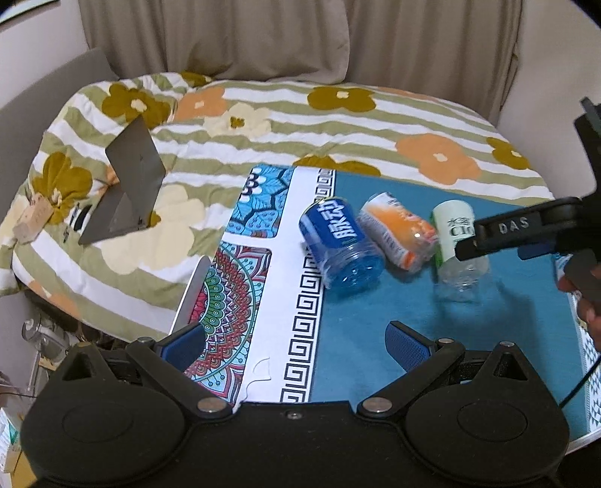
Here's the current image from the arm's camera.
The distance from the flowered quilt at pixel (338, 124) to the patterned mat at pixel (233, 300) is 78.0 cm.
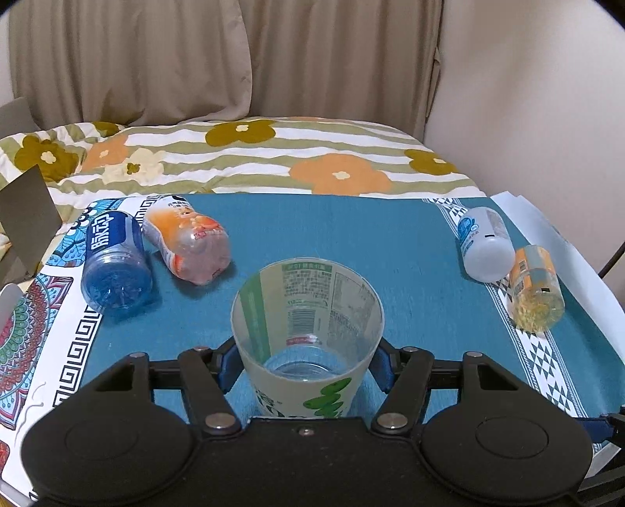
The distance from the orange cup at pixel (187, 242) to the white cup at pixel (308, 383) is 16.7 cm.
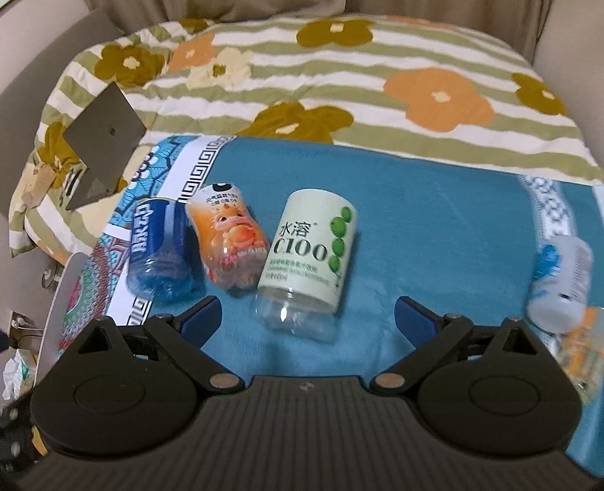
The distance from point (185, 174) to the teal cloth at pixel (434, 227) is 29.9 cm.
